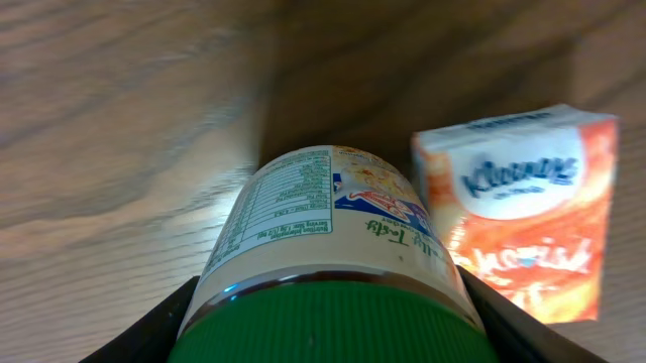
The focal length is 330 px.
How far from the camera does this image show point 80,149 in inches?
4.91

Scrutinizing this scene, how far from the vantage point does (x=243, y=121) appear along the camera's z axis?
0.12 metres

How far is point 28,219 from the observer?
0.448 feet

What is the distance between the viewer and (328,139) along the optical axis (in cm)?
12.1

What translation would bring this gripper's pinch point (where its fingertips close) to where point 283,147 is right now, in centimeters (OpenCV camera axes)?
(-1.4, -4.7, 2.8)

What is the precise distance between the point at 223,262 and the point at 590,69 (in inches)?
5.19

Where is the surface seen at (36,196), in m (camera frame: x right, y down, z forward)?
(-0.116, 0.007, 0.132)

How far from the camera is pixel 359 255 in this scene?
6.5 centimetres

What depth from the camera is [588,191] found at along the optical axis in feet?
0.33

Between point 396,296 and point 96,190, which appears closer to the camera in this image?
point 396,296

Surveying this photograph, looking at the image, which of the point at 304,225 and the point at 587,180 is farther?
the point at 587,180

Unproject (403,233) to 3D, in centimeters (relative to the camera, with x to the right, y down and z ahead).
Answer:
(1.9, 1.2, 7.4)

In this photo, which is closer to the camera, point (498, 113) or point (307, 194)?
point (307, 194)

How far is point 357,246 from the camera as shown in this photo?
0.221ft

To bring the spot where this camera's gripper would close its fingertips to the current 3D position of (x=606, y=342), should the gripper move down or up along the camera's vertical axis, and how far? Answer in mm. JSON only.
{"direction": "down", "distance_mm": 42}

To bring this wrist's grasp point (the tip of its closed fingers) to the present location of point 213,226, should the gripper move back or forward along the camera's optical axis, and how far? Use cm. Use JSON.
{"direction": "forward", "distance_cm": 4.1}

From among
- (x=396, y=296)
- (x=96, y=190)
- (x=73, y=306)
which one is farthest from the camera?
(x=73, y=306)

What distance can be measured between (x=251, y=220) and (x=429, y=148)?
0.06 meters

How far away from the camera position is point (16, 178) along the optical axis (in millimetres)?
130

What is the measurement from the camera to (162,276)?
14.6 cm

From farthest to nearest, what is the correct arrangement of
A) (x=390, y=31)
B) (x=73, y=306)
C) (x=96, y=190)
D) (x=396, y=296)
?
(x=73, y=306) → (x=96, y=190) → (x=390, y=31) → (x=396, y=296)

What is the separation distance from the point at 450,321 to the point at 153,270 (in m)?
0.13

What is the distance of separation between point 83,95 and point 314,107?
3.29 inches

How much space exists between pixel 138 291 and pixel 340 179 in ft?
0.39

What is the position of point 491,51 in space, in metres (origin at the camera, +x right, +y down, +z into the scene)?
(0.057, -0.043, 0.109)

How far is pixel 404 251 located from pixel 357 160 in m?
0.04

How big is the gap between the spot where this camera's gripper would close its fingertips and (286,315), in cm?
4.1
